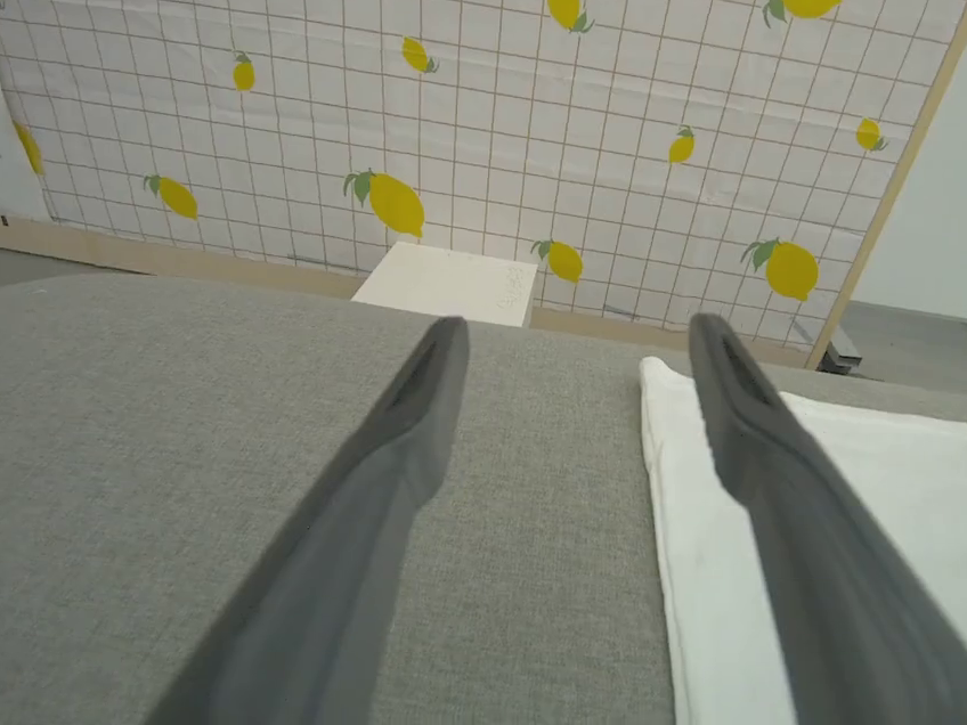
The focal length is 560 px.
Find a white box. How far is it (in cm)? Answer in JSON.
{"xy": [451, 286], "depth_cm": 78.7}
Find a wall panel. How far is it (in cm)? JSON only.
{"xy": [514, 74], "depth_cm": 72.8}
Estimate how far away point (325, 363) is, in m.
0.296
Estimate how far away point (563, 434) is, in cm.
26.8
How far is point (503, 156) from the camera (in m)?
0.785
